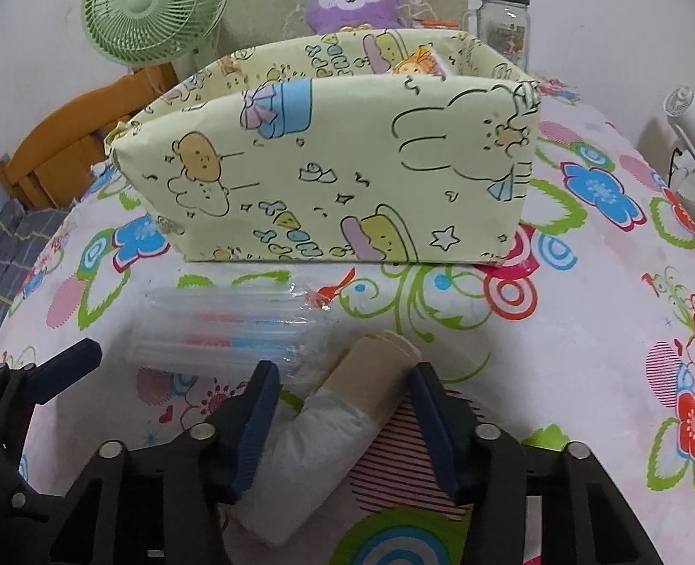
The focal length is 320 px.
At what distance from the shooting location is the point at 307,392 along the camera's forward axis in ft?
0.425

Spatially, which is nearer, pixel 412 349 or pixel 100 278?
pixel 412 349

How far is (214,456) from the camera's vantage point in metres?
0.068

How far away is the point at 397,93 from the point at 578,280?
13.6 cm

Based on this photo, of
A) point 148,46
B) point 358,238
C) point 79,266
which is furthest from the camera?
point 148,46

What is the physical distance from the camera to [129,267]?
0.653ft

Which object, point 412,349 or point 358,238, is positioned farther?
point 358,238

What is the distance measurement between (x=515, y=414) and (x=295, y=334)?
10.4 centimetres

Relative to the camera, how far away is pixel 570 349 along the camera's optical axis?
0.121 meters

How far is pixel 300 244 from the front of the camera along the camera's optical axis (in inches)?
6.14

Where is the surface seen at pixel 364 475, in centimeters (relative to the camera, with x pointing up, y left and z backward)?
(-7.3, -0.7, -10.5)

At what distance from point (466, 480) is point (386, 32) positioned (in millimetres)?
256

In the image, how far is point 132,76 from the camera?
0.430 metres

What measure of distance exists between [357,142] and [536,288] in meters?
0.113

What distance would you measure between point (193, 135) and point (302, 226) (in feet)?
0.210

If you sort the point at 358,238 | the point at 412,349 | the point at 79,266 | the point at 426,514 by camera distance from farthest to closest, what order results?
the point at 79,266 → the point at 358,238 → the point at 412,349 → the point at 426,514

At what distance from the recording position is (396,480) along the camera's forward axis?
0.103m

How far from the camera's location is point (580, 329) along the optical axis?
0.126 m

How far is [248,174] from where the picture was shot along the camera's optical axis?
121 millimetres

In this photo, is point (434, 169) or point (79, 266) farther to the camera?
point (79, 266)

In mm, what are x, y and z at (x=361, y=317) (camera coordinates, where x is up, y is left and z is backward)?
(-16, -7, -148)

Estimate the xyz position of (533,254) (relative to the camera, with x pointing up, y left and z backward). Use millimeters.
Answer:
(16, -104, -157)

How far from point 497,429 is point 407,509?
51mm
